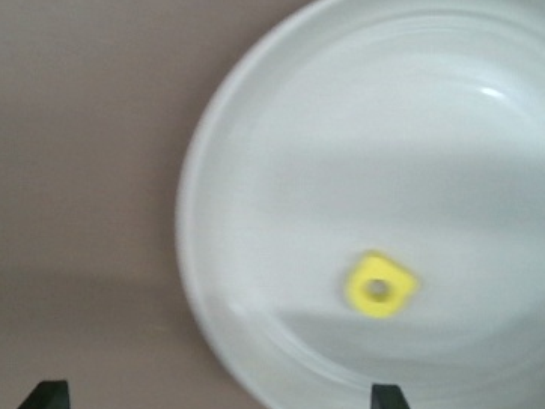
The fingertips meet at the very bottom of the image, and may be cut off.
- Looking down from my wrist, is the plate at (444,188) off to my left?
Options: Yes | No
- No
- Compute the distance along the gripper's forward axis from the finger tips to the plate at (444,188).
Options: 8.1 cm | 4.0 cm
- 8.1 cm
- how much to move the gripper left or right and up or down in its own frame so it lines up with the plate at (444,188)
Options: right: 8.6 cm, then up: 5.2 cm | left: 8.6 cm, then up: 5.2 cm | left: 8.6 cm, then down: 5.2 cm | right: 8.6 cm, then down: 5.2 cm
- right: 8.6 cm, then up: 5.2 cm
